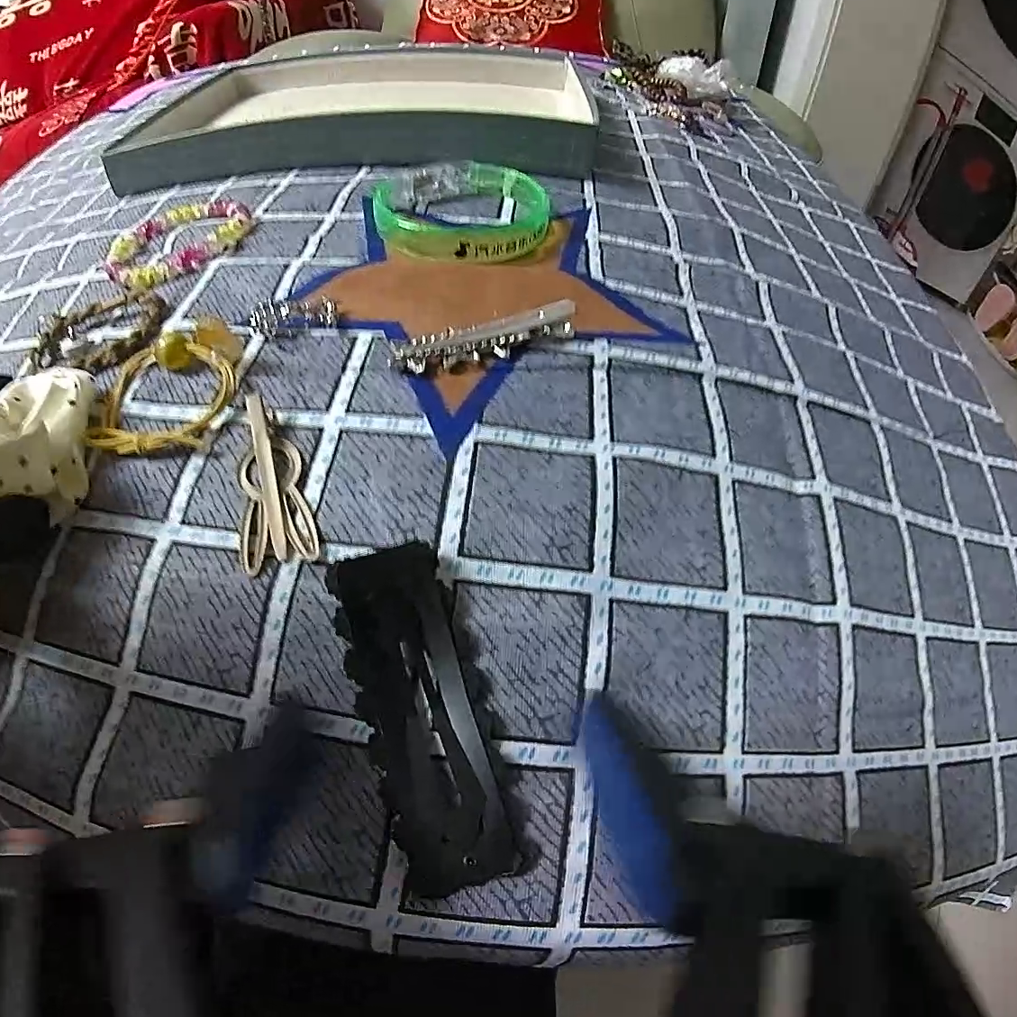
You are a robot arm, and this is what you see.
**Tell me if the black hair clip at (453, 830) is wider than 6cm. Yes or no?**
no

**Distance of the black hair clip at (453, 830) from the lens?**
approximately 11.0cm

